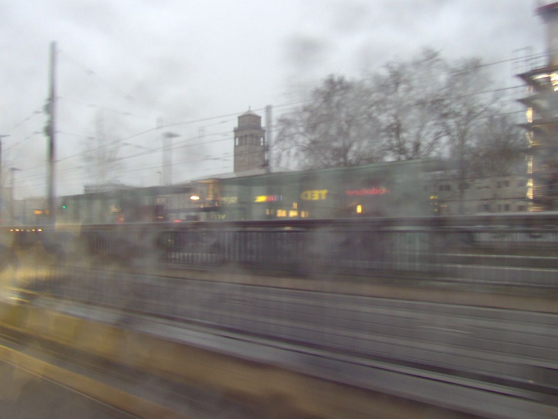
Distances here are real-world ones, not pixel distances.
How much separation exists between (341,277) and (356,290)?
1614 millimetres

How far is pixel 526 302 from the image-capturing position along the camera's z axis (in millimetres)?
7815

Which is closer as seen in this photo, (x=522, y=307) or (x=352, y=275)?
(x=522, y=307)

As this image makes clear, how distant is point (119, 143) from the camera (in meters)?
18.8

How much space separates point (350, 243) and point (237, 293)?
3277 mm

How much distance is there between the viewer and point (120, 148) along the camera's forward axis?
1898 centimetres

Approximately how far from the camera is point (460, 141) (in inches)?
2402

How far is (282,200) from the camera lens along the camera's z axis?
14.4 metres

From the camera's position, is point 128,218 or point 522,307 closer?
point 522,307

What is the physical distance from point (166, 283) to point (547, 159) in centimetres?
4210

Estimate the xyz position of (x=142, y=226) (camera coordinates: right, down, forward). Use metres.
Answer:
(-5.33, 0.63, 19.06)

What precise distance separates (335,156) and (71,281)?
32.4 meters

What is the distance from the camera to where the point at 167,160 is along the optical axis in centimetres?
1833

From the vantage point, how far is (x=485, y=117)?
60902 mm

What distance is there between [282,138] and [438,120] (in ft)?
68.1

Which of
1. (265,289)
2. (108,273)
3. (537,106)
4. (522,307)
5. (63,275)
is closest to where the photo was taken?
(522,307)

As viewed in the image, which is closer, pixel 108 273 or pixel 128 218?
pixel 108 273

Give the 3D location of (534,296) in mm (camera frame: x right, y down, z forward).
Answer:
(3893, 1292, 7764)

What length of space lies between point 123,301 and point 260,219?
4.79 m

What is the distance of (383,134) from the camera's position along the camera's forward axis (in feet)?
145

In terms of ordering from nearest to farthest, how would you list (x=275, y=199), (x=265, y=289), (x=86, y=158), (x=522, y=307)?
(x=522, y=307)
(x=265, y=289)
(x=275, y=199)
(x=86, y=158)

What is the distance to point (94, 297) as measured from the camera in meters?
16.0

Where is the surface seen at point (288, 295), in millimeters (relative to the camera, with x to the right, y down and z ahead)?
(208, 1818, 10813)
